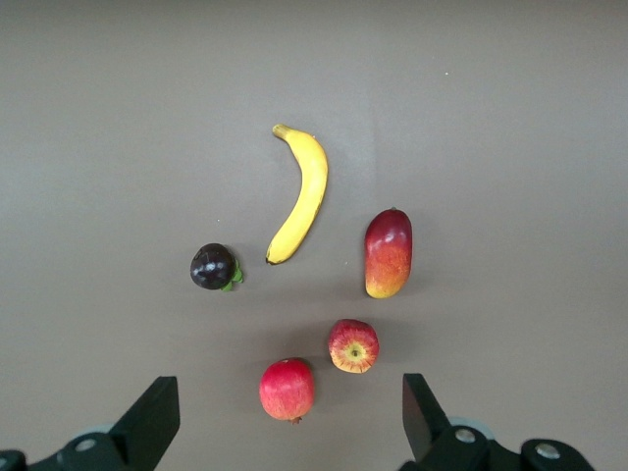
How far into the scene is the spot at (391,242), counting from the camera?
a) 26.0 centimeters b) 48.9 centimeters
b)
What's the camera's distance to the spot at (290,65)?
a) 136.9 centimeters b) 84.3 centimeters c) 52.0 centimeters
c)
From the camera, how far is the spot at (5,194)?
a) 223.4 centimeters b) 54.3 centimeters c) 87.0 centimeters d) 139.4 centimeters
b)
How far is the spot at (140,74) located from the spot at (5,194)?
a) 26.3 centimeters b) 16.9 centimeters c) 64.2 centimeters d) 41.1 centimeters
a)
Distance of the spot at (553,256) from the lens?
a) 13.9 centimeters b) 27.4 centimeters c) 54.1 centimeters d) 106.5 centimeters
c)
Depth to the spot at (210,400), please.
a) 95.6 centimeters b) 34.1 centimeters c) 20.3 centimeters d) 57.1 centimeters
d)
